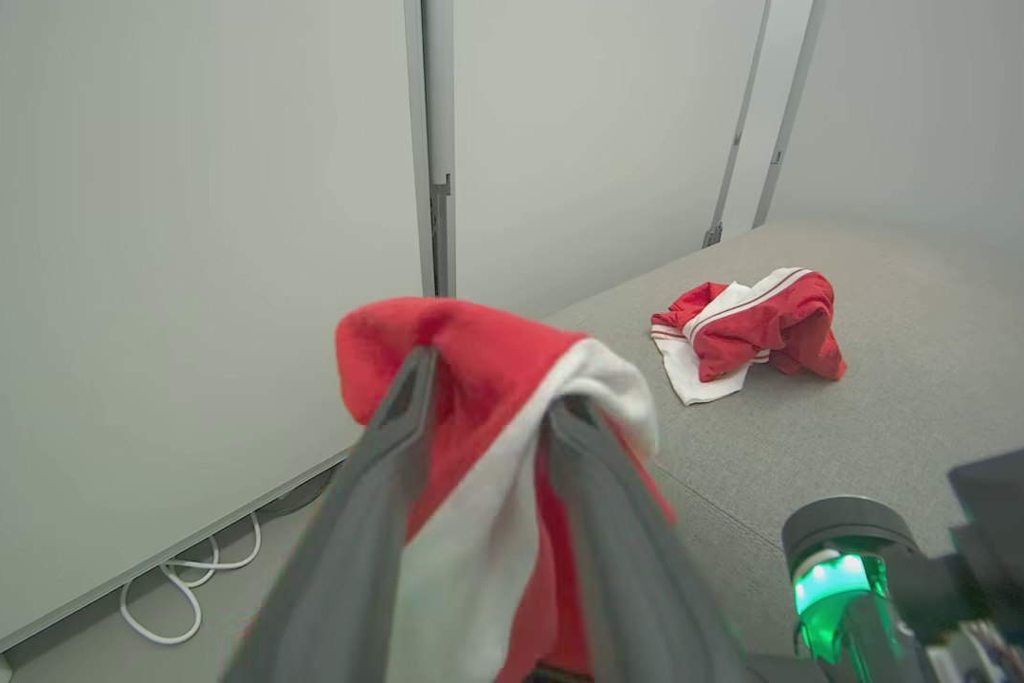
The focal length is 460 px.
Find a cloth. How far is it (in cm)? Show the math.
Position in the image: (733, 325)
Endpoints: (660, 350), (831, 319)
Span in the image = √((831 - 660)² + (350 - 319)²) = 174 px
Actual span ≈ 16.9 cm
Depth = focal length · actual span / span in the image = 460 · 16.9 / 174 = 44.7 cm
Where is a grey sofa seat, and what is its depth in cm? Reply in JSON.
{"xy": [947, 395], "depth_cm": 46.7}
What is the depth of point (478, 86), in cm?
69.9
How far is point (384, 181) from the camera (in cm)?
65.4
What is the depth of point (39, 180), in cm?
40.3
